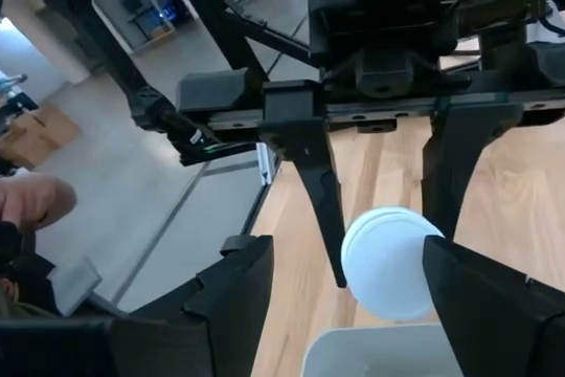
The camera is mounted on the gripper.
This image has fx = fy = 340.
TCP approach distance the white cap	0.6 cm
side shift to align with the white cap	1.3 cm to the right
